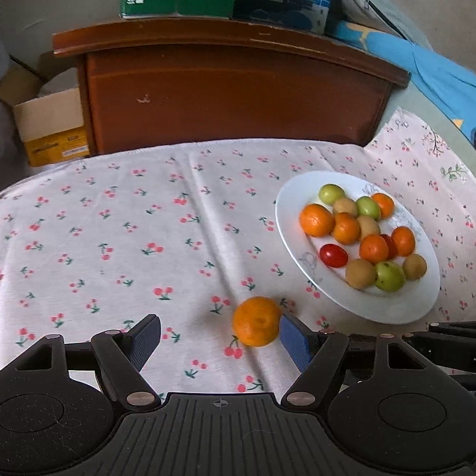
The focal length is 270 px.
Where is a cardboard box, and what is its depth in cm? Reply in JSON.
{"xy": [49, 125], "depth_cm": 34.4}
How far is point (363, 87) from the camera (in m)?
0.316
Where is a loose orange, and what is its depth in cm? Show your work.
Pixel: (257, 321)
Edges: (252, 347), (260, 296)
Apparent span = sqrt((260 - 252)^2 + (347 - 296)^2) = 52 px
True span ≈ 3.5 cm
Distance = focal length * true span / apparent span = 270 * 3.5 / 52 = 18.2 cm
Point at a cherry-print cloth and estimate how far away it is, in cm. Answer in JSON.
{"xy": [93, 238], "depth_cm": 22.9}
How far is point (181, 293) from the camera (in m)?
0.207
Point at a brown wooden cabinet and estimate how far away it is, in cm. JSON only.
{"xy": [232, 88], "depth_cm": 28.7}
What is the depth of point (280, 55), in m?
0.258
